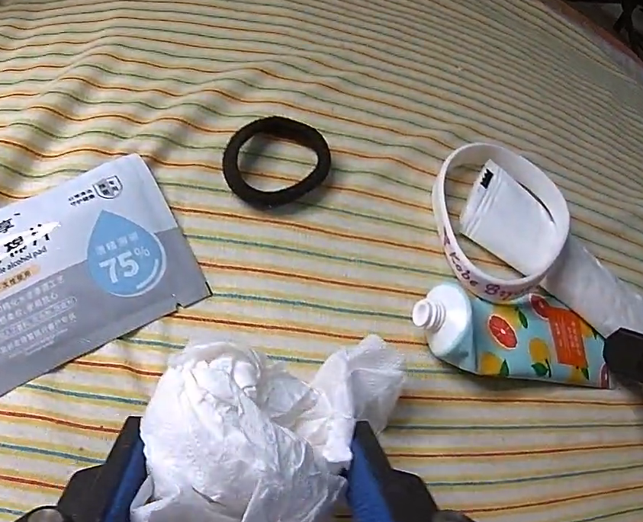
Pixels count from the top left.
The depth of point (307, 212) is 16 centimetres.
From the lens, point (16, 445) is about 10 centimetres away.
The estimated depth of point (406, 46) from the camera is 23 centimetres.
